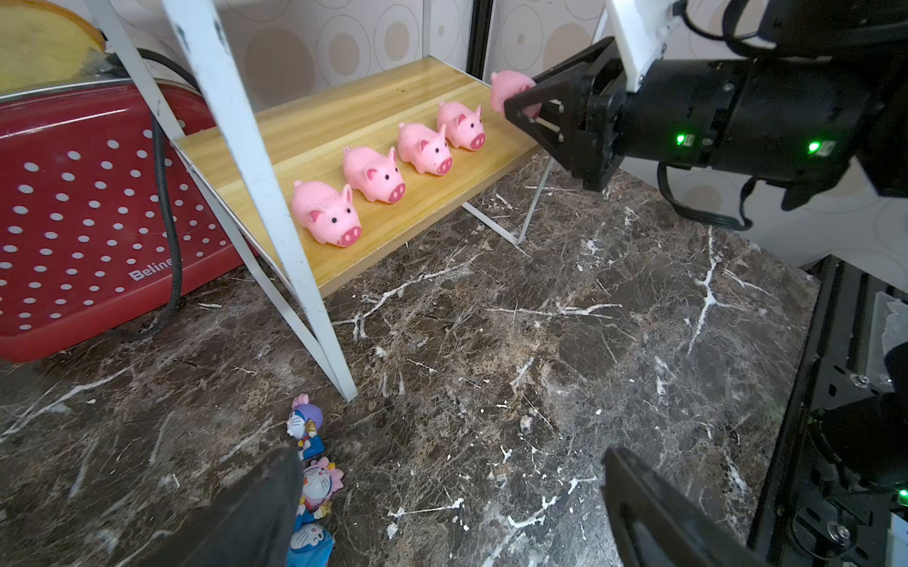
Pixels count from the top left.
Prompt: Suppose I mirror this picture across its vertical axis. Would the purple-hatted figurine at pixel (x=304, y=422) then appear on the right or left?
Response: right

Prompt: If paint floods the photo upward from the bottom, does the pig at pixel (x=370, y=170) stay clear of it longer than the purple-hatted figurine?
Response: yes

